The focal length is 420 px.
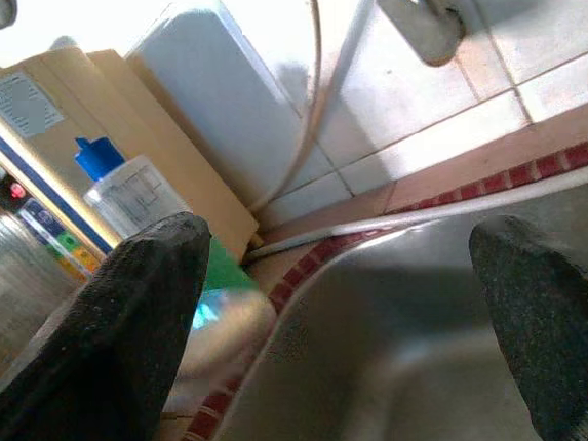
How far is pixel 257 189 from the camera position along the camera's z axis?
497mm

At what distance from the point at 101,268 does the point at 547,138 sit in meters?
0.328

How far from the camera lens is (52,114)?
35.1 cm

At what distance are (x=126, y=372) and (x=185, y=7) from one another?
422 mm

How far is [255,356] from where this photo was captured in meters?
0.336

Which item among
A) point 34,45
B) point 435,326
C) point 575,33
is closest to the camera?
point 575,33

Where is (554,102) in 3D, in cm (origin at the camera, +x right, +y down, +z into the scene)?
(20.6, -9.4, 31.6)

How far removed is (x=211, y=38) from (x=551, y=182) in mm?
331

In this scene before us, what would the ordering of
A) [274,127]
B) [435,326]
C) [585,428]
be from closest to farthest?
1. [585,428]
2. [435,326]
3. [274,127]

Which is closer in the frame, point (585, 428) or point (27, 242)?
point (585, 428)

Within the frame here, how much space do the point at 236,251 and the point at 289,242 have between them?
59mm

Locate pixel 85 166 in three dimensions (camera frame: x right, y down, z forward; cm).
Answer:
(-16.3, -4.2, 32.7)

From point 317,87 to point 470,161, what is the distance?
0.501 ft

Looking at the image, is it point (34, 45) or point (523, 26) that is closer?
point (523, 26)

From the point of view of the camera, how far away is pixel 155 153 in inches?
16.29

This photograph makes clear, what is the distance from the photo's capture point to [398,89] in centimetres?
36.2

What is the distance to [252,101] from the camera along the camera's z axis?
1.420 feet

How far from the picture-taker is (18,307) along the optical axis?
0.394 meters

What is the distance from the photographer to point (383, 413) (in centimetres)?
37.9

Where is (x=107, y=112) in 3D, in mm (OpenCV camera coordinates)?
(-174, -101, 388)

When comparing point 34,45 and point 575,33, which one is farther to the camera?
point 34,45

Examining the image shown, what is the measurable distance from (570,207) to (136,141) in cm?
36.8

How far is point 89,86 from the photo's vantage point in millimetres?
384
